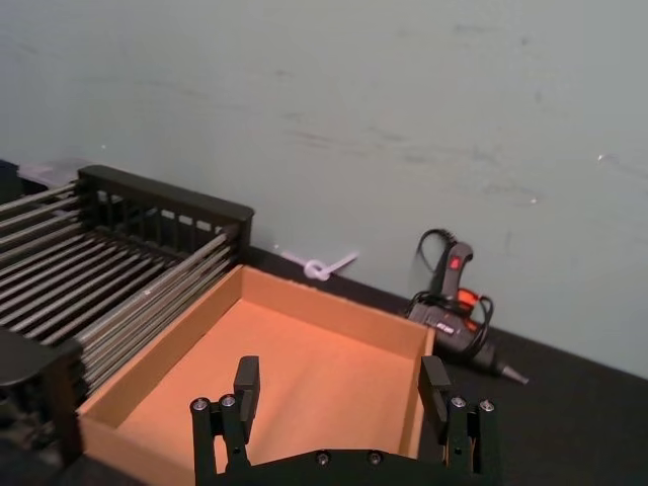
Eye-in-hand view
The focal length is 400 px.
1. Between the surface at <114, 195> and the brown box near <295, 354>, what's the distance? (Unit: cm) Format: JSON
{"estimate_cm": 27.6}
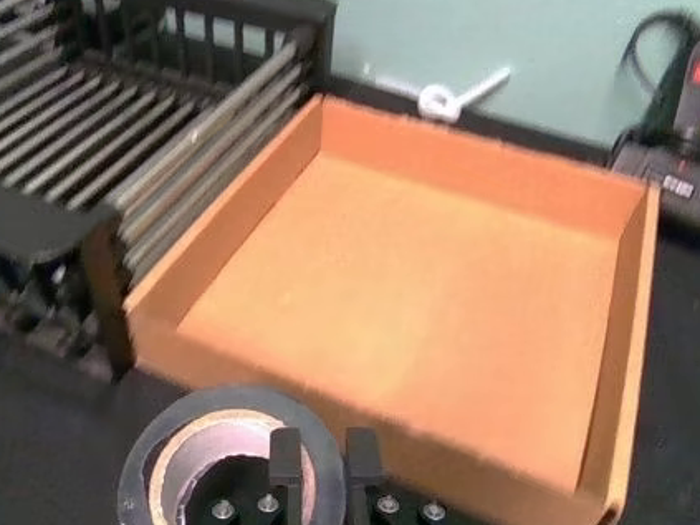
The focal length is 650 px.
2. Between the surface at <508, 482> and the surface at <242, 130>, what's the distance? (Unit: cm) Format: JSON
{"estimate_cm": 21.4}
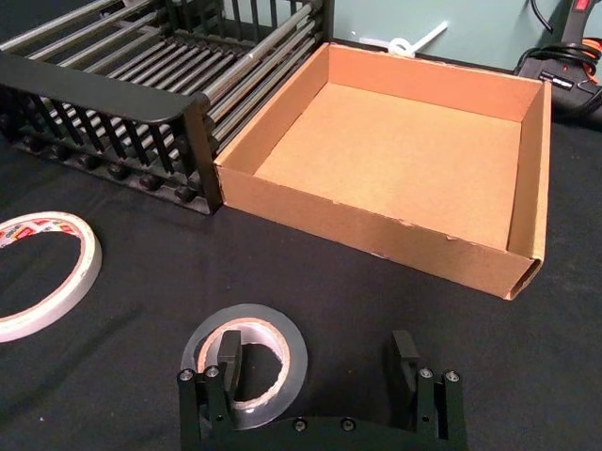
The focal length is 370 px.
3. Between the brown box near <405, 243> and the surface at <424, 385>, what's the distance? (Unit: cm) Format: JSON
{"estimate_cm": 9.2}
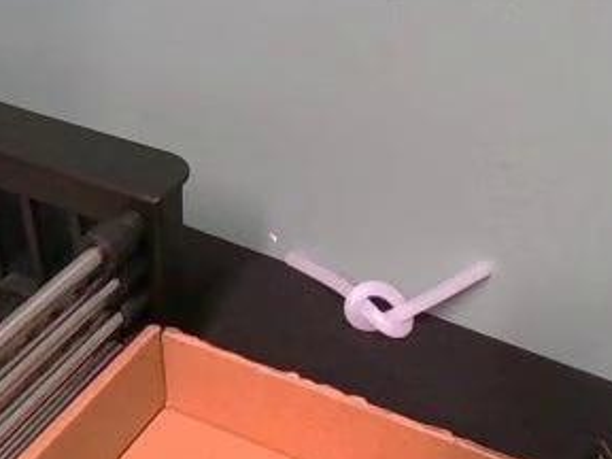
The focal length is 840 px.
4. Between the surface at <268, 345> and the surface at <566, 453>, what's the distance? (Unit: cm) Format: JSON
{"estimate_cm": 13.2}
